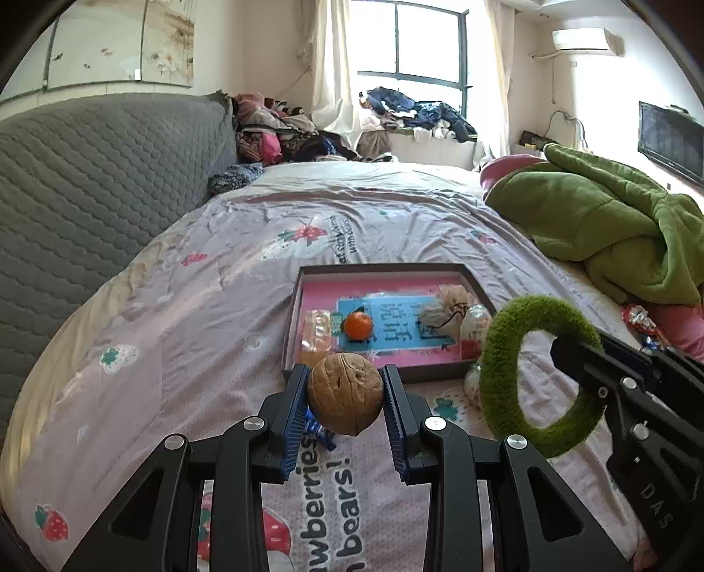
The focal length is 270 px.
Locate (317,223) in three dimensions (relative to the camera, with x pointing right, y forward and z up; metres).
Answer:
(-0.079, 0.680, 0.203)

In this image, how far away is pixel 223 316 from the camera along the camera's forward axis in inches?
15.90

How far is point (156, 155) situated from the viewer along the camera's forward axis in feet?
2.357

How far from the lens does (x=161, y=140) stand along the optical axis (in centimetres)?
73.0

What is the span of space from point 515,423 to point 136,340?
1.594 feet

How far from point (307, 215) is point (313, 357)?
514mm

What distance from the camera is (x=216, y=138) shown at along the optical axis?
3.833 feet

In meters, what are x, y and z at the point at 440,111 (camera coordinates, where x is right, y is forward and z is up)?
(0.983, 2.255, 2.021)

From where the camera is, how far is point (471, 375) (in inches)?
10.78

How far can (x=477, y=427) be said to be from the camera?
0.248 metres

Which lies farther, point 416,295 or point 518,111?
point 518,111

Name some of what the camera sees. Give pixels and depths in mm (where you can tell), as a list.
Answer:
- cloth pouch (440, 310): 377 mm
- blue wrapper (319, 434): 240 mm
- yellow packet (316, 335): 342 mm
- grey padded headboard (88, 198)
- green blanket (607, 229)
- shallow dark box (382, 269): 480 mm

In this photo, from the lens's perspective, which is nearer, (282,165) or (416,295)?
(416,295)

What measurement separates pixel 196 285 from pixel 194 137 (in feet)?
3.291

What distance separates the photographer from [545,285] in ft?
1.521

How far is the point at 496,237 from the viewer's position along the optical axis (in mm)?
630

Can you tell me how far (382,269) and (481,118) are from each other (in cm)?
317.8

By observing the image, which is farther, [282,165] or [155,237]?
[282,165]
